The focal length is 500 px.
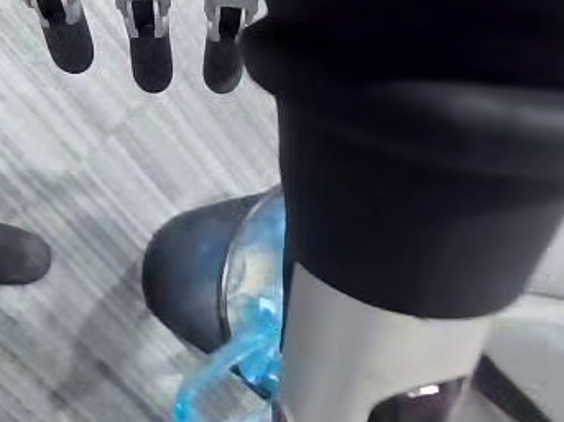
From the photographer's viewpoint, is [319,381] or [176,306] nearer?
[319,381]

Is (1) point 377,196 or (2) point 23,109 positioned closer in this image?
(1) point 377,196

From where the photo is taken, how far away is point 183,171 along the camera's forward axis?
63.2 cm

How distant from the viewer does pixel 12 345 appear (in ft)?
1.755

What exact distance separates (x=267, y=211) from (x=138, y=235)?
0.818 feet

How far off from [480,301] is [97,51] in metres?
0.593

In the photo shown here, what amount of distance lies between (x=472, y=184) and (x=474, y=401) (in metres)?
0.975

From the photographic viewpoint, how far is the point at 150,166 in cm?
60.9

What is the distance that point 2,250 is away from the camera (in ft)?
1.644

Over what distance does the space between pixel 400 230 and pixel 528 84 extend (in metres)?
0.022

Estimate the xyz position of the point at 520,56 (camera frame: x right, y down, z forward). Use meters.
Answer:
(0.023, -0.015, 0.049)

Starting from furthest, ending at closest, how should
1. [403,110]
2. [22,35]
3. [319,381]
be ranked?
[22,35] → [319,381] → [403,110]

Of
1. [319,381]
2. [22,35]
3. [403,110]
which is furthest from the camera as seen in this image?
[22,35]

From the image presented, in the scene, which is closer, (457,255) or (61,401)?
(457,255)

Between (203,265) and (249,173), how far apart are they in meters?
0.204

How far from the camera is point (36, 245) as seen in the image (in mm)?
529

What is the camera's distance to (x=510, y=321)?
64.9 cm

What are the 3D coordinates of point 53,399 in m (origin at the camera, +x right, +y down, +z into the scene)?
(-0.260, 0.211, 0.561)

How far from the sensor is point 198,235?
1.781ft

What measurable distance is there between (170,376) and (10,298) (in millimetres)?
218

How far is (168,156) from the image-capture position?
0.621m

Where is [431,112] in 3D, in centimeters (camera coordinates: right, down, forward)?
(1.5, -1.0, 5.2)

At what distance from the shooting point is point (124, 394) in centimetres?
60.5
